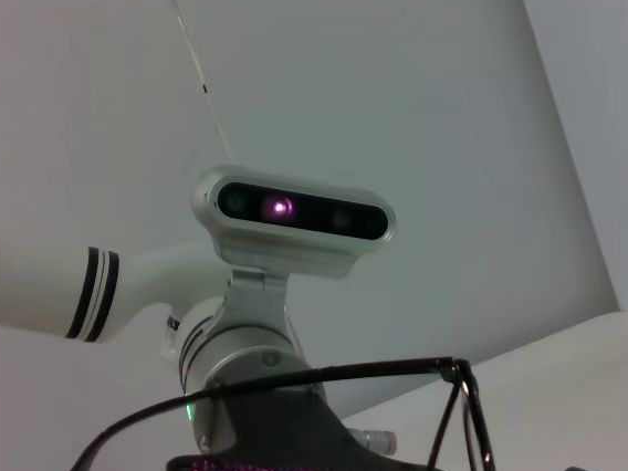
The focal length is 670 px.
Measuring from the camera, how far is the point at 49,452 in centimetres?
66.6

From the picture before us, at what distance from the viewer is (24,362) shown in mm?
652

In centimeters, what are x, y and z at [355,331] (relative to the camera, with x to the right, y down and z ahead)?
(4.5, 10.4, 72.7)

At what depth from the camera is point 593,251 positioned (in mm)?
787

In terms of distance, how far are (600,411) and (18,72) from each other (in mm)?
600

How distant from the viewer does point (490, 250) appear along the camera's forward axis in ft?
2.483

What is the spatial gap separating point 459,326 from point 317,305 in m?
0.170

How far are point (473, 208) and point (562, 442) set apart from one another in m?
0.281

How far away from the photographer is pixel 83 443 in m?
0.673

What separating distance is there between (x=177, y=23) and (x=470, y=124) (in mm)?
321

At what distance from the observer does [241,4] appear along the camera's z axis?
2.110ft

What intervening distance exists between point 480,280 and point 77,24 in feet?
1.613

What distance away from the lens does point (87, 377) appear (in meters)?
0.666

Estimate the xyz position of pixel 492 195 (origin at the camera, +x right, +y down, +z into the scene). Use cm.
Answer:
(20.0, -4.5, 74.9)

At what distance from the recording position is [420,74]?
0.703 metres

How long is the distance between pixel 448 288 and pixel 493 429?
18.4 centimetres

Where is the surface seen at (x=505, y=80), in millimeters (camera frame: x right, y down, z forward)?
(209, -169, 729)

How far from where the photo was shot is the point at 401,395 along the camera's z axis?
2.468 ft
